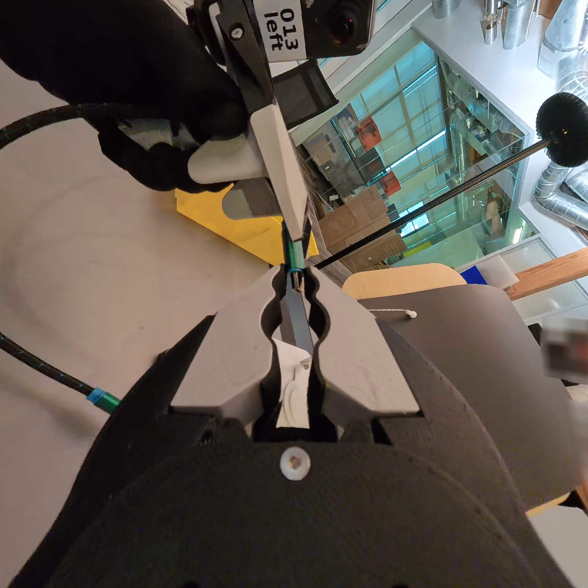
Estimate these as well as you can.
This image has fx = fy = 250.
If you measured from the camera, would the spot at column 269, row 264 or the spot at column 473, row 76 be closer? the spot at column 269, row 264
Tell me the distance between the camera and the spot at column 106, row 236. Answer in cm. 27.8 cm
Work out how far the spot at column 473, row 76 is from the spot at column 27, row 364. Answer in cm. 451.2 cm
